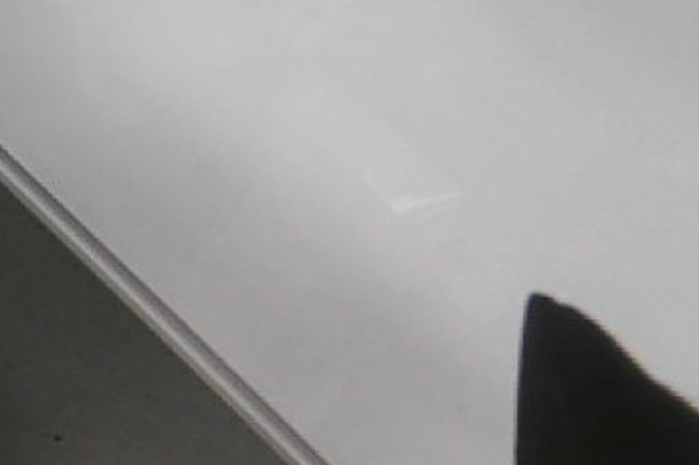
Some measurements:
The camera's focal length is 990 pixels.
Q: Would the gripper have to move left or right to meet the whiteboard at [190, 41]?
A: left
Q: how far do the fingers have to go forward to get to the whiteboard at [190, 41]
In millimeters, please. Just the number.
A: 297
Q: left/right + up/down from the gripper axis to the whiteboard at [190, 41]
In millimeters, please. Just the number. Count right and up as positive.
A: (-18, -34)
